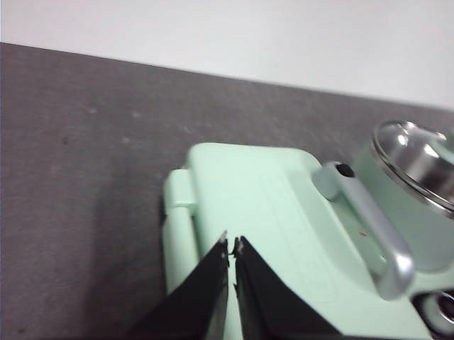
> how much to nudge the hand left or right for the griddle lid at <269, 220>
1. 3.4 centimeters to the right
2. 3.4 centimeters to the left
1
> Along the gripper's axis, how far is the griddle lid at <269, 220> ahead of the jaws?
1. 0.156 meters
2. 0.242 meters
1
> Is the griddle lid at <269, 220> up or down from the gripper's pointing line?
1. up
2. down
2
